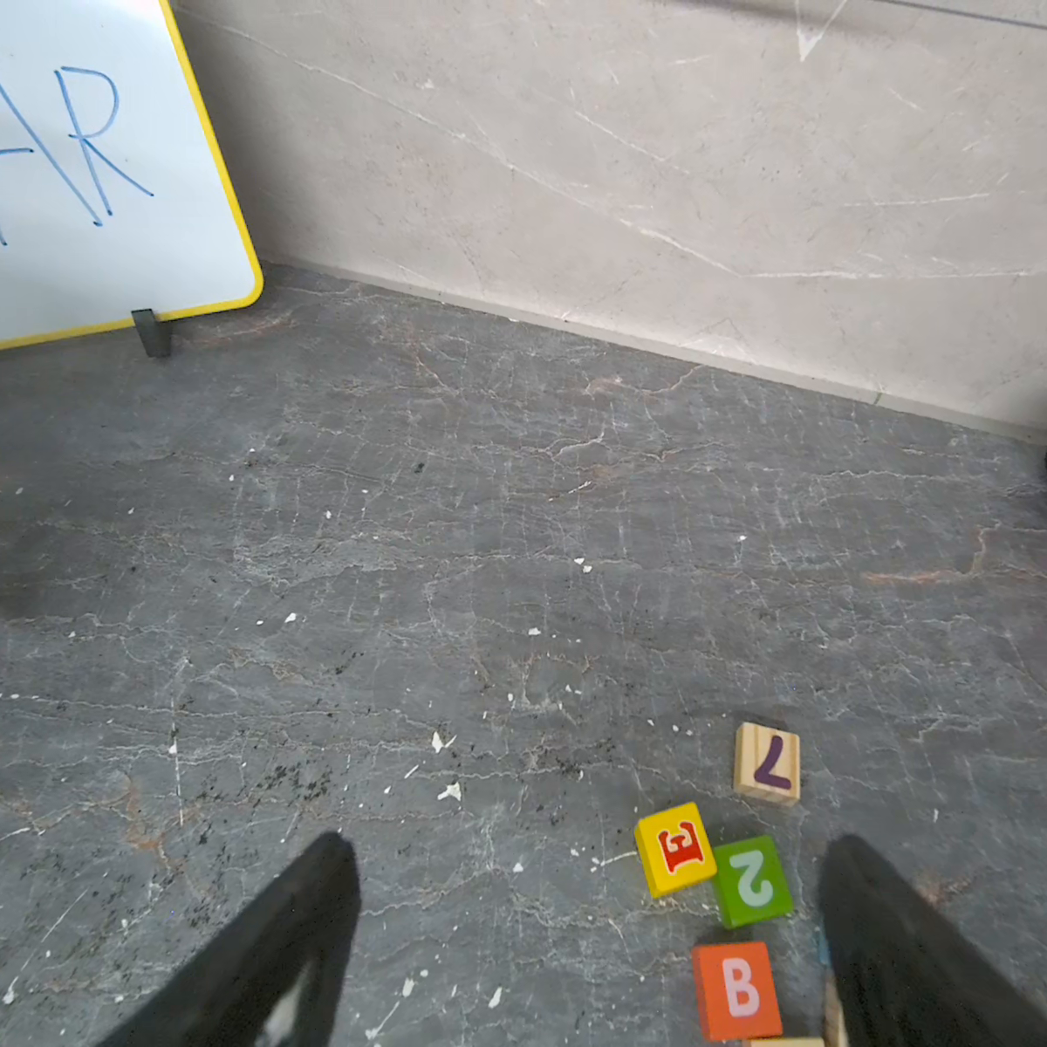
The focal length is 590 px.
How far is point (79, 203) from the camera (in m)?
0.396
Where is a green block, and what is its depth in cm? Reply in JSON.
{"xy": [755, 896], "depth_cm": 26.0}
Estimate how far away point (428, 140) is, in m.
0.451
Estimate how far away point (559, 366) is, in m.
0.473
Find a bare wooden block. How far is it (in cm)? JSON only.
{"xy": [766, 750], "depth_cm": 29.9}
